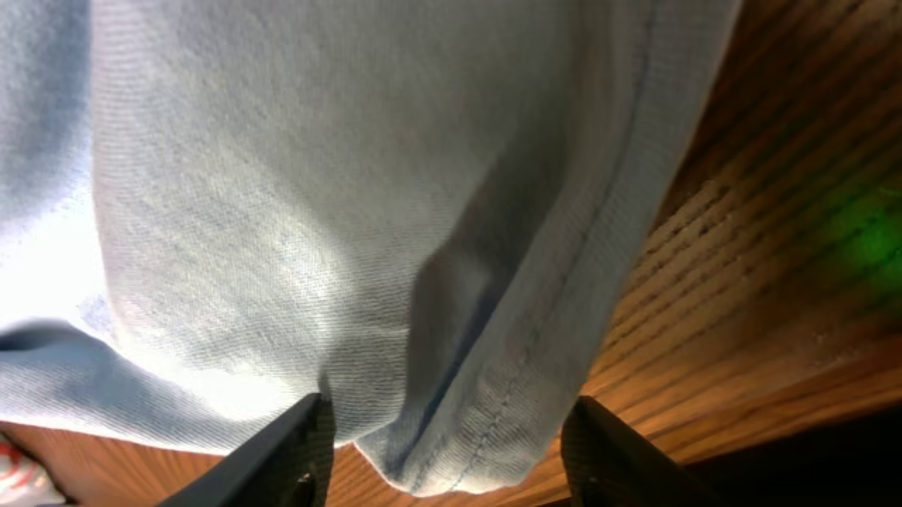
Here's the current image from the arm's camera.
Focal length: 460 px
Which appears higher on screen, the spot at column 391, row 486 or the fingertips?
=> The fingertips.
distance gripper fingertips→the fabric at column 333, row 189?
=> Roughly 0.052m.
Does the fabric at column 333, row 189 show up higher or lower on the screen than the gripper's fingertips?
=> Higher.
